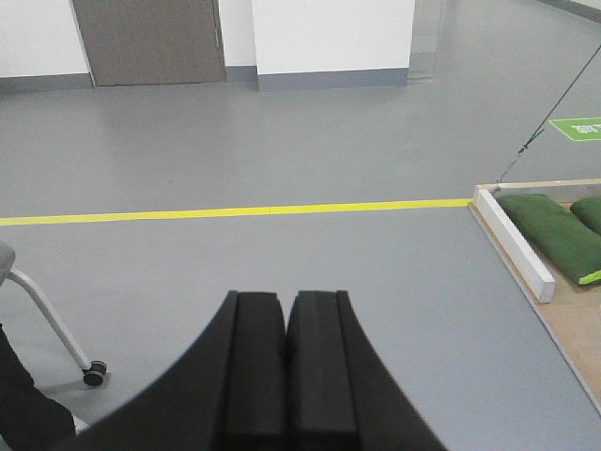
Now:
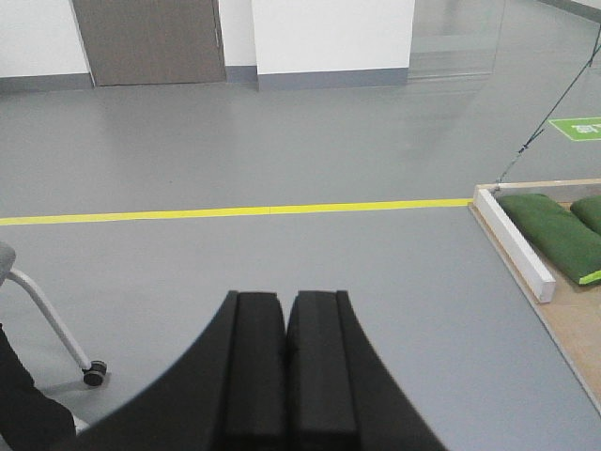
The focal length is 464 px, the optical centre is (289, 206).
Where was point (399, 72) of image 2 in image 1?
[399, 73]
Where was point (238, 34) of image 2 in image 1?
[239, 34]
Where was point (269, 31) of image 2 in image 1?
[269, 31]
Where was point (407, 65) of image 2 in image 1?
[407, 65]
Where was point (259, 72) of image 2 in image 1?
[259, 72]
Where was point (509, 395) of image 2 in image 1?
[509, 395]
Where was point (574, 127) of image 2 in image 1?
[574, 127]
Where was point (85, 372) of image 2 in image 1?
[85, 372]
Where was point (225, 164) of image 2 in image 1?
[225, 165]
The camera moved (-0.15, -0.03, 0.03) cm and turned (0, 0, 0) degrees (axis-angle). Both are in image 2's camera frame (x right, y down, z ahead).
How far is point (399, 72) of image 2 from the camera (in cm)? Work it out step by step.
Match in image 1: (399, 73)
Lens distortion: small
Corrected for the turn = (399, 73) rotated by (0, 0, 0) degrees = (399, 73)
Parallax in y = 73 − 72 = 1 px, too small to triangulate
Depth by eye ≈ 292.1 cm
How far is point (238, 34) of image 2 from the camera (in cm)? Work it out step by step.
Match in image 1: (239, 34)
Lens distortion: small
Corrected for the turn = (239, 34) rotated by (0, 0, 0) degrees = (239, 34)
Parallax in x = 239 − 238 = 1 px, too small to triangulate
Depth by eye ≈ 303.0 cm
